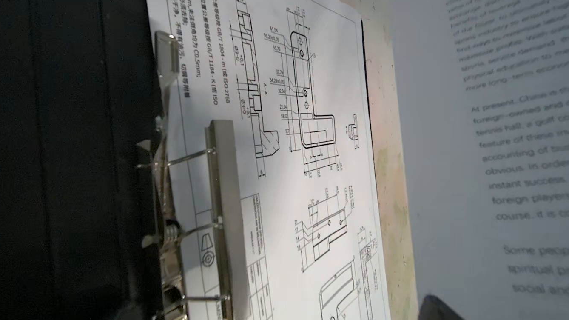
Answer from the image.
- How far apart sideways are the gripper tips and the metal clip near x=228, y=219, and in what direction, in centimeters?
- 1.9 cm left
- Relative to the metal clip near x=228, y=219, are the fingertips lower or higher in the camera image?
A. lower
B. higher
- A
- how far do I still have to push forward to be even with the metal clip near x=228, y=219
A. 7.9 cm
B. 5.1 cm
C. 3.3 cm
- C
